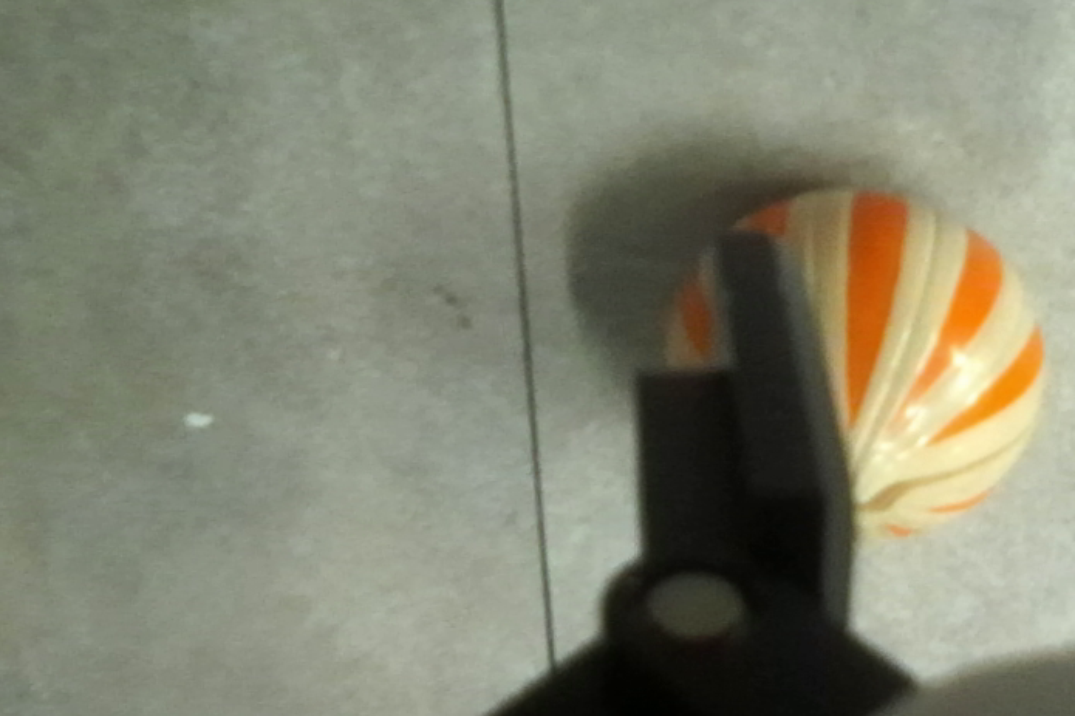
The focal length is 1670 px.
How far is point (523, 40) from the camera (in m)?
0.24
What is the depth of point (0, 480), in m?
0.30
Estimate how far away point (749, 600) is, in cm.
10.8
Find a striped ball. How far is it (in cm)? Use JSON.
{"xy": [921, 310], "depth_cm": 22.2}
